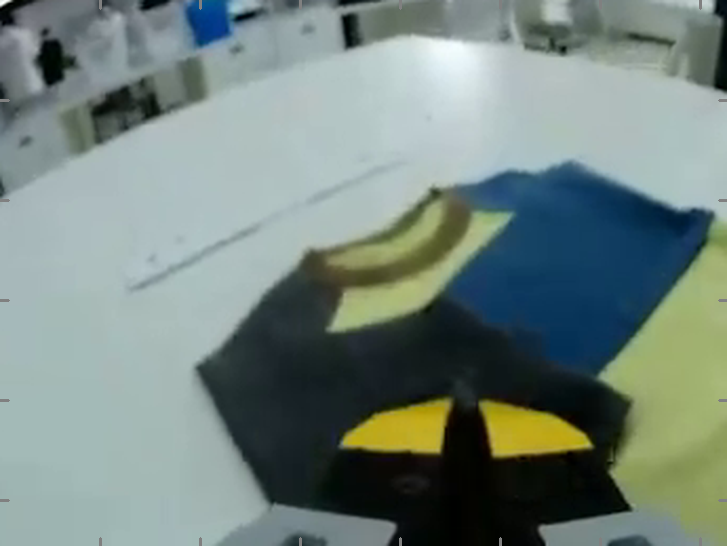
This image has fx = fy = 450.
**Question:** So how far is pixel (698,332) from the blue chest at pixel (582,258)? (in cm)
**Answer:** ~9.2 cm

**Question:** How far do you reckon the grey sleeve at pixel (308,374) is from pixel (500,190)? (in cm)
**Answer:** ~21.3 cm

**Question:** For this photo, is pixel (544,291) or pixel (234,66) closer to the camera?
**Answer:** pixel (544,291)

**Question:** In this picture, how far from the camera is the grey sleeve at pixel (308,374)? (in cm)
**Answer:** ~24.1 cm

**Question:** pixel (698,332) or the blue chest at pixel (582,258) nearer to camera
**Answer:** pixel (698,332)

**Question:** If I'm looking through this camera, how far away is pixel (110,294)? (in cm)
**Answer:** ~35.2 cm

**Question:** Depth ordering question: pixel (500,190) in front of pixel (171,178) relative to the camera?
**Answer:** yep

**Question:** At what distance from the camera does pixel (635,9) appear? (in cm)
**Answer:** ~327.9 cm

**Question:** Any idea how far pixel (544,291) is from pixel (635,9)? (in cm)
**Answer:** ~474.4 cm

